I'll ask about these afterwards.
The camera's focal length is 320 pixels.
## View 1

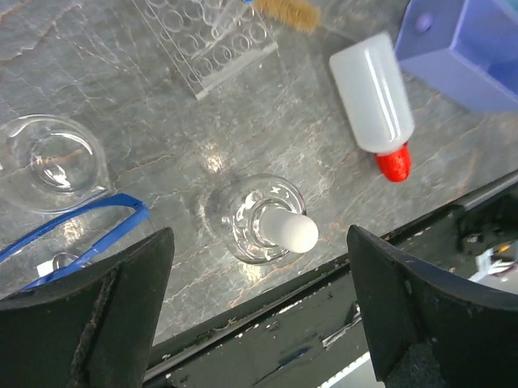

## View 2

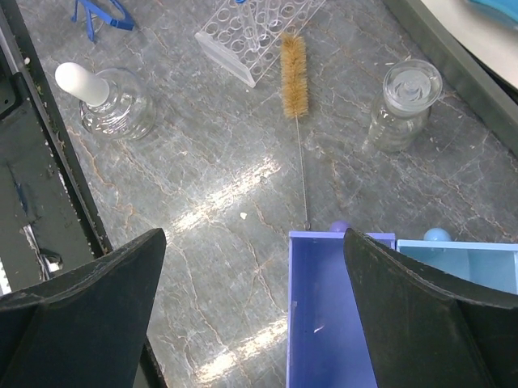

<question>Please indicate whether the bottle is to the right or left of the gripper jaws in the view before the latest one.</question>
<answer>Right.</answer>
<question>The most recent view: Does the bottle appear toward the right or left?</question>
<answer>Right.</answer>
